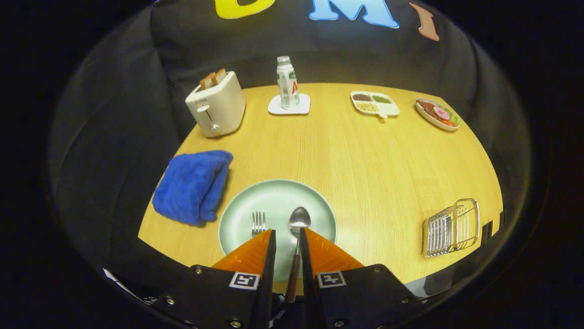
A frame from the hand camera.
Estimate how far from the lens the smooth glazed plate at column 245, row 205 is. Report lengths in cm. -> 27.9 centimeters.
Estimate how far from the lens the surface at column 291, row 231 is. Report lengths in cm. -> 24.1 centimeters.
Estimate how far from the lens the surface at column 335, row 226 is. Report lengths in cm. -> 22.3 centimeters.
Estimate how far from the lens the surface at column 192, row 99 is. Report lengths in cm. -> 34.6 centimeters.
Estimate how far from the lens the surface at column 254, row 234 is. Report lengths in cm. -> 24.6 centimeters.
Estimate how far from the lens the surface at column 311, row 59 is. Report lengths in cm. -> 55.5 centimeters.
